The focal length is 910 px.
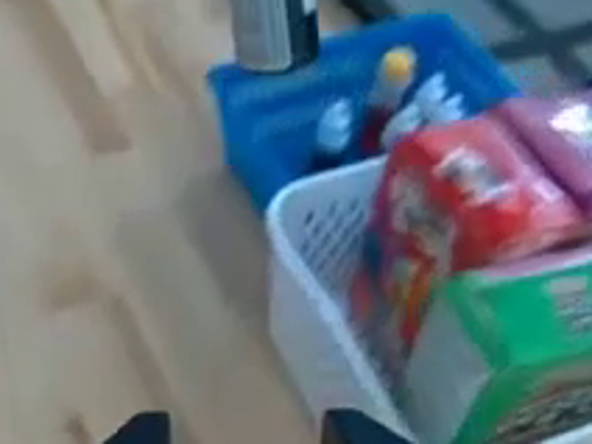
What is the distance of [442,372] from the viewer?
328 millimetres

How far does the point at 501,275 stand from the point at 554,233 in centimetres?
3.3

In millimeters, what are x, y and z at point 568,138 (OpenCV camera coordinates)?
(104, -31, 375)

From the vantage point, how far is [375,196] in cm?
40.0

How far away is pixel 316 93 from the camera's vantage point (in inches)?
20.80

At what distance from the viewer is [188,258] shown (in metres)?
0.473

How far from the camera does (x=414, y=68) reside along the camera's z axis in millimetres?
547

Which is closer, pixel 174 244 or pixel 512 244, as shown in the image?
pixel 512 244

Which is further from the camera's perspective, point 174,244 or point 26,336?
point 174,244

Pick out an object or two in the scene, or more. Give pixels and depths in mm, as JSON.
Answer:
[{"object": "blue bin", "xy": [367, 101], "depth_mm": 549}]

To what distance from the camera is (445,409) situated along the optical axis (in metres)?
0.329

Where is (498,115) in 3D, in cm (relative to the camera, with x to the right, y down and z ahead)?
(7.9, -4.1, 38.3)

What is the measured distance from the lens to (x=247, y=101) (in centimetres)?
50.3

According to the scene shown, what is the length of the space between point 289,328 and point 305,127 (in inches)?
6.64

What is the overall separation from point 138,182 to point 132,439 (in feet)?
1.381

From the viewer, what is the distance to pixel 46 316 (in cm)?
43.5

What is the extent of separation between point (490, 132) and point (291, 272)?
94 millimetres

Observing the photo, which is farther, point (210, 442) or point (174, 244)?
point (174, 244)
